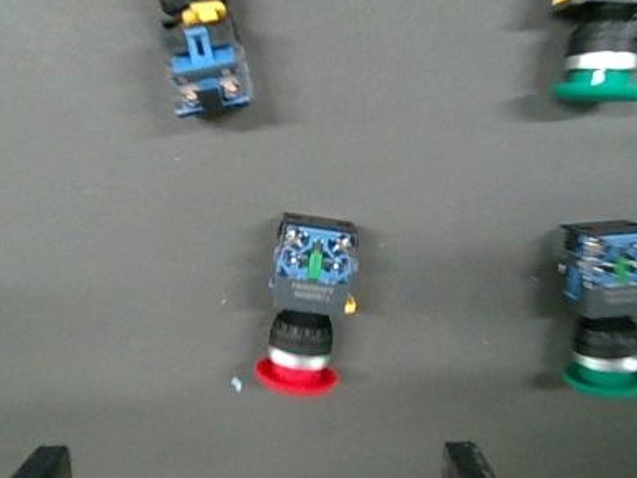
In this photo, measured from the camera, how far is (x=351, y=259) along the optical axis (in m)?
0.28

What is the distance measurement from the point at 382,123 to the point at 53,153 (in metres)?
0.15

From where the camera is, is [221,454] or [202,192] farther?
[221,454]

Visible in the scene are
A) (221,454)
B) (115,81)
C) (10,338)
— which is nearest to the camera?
(115,81)

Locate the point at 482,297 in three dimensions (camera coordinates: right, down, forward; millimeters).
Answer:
(80, 29, 312)

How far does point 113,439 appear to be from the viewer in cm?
32.1

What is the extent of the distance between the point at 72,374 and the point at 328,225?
0.15 m

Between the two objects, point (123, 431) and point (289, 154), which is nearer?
point (289, 154)

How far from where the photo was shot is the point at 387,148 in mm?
293

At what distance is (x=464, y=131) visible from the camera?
0.29 meters

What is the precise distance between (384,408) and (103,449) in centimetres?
14.6

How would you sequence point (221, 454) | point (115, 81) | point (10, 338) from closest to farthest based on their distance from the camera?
1. point (115, 81)
2. point (10, 338)
3. point (221, 454)

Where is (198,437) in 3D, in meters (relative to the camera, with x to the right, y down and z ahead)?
(-0.061, 0.102, 0.323)

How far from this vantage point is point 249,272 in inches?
11.95

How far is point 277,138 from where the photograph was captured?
0.950 ft

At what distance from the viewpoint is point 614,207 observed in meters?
0.30

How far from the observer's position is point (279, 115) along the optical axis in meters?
0.29

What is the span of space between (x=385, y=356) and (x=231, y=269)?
0.09 m

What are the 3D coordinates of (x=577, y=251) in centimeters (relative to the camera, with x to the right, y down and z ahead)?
(11.4, 0.6, 28.3)

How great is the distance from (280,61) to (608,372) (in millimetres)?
203

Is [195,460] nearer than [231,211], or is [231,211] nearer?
[231,211]

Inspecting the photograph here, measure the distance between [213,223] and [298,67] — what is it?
0.08 m

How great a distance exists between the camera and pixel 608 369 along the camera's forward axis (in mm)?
286
